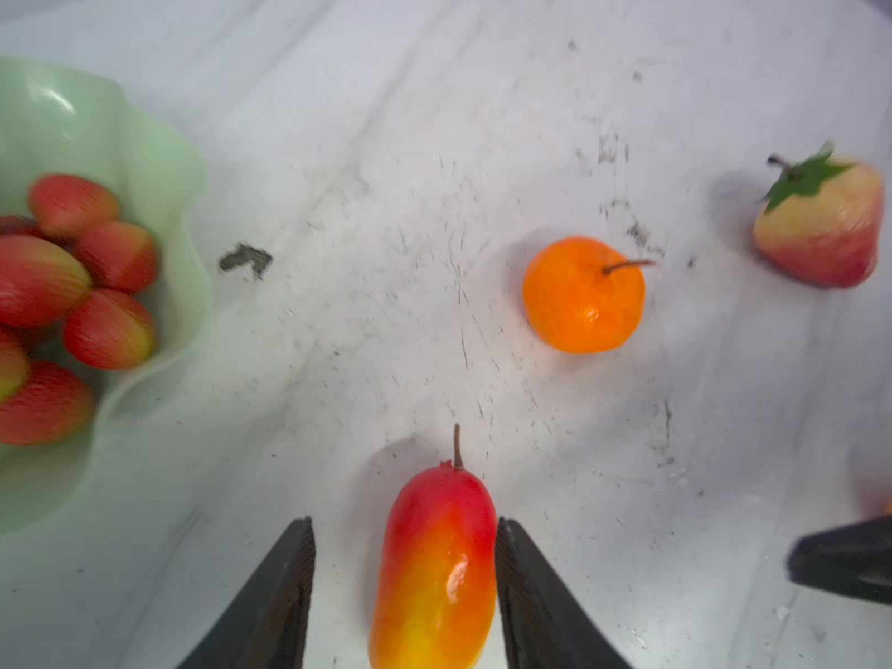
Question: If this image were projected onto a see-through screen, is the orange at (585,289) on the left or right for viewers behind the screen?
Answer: left

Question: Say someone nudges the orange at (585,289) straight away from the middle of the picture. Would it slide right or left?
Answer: right

